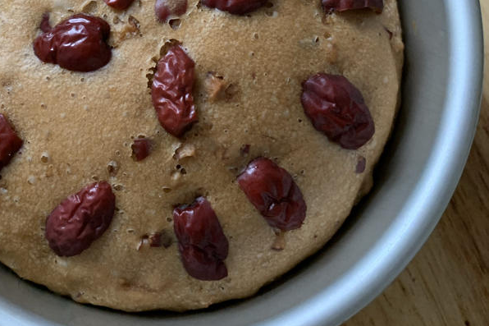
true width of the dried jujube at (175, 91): 0.013 m
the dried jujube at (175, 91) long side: 0.029 m
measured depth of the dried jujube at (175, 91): 0.368 m
